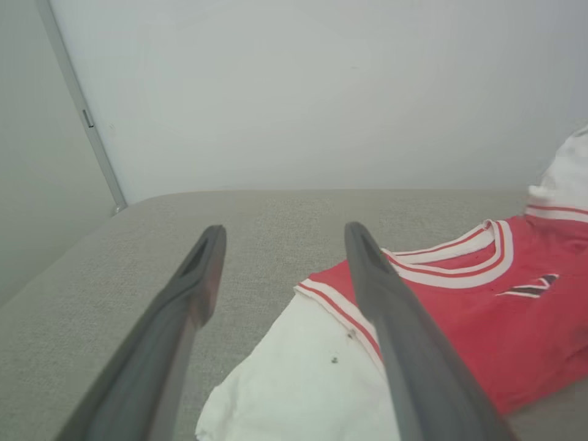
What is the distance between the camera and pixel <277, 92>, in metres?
0.569 meters

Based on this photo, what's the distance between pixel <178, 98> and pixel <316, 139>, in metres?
0.294 meters

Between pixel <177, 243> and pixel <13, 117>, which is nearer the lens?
pixel <177, 243>

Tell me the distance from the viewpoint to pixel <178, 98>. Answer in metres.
0.604 meters

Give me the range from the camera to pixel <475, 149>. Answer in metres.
0.561 meters

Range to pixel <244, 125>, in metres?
0.612 meters

